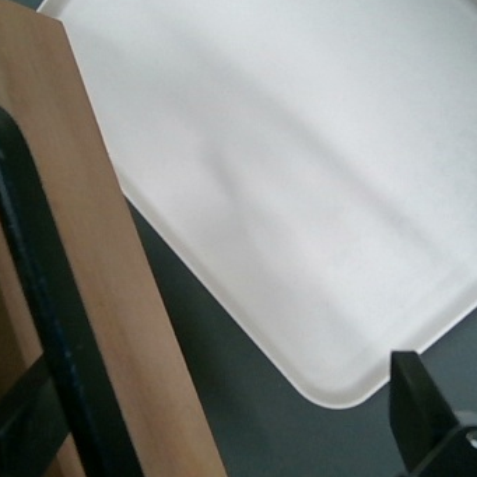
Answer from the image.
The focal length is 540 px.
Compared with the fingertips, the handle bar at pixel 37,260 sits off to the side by 40 millimeters left.
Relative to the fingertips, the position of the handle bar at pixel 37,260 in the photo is higher.
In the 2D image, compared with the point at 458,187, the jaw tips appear lower.
